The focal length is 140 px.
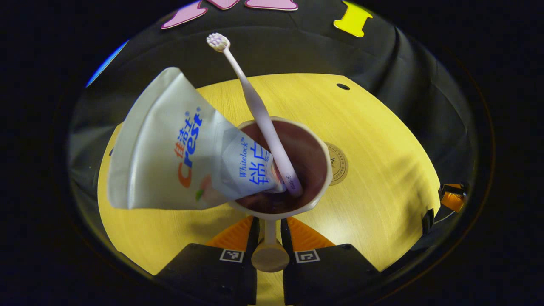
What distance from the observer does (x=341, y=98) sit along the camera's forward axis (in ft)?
1.15

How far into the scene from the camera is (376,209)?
17.4 cm

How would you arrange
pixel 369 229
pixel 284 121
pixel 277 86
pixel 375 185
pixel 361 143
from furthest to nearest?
1. pixel 277 86
2. pixel 361 143
3. pixel 375 185
4. pixel 369 229
5. pixel 284 121

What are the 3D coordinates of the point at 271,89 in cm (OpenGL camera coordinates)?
(0.0, 22.6, -35.3)

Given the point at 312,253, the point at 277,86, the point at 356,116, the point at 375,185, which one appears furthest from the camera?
the point at 277,86

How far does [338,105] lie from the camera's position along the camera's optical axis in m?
0.33

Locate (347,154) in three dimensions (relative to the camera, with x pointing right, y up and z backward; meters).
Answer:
(0.149, 0.006, -0.237)

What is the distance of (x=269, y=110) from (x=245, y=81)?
0.22 m

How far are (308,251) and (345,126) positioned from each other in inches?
12.02

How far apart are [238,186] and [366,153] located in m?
0.28

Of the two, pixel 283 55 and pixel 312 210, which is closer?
pixel 312 210

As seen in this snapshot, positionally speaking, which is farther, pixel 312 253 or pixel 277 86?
pixel 277 86

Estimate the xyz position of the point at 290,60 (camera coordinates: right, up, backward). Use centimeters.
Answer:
(6.2, 36.1, -34.1)

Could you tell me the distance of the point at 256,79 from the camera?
1.255ft

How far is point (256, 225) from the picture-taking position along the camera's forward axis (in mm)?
113

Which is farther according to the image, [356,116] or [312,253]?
[356,116]

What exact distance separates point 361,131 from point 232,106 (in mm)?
324

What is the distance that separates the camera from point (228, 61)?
11.35 inches

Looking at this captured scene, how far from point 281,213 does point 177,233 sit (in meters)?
0.20

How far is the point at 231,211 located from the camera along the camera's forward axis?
0.18 metres

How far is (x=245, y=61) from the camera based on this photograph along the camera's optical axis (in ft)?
1.01

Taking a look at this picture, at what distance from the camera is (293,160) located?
12.6 cm

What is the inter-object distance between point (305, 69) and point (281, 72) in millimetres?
95
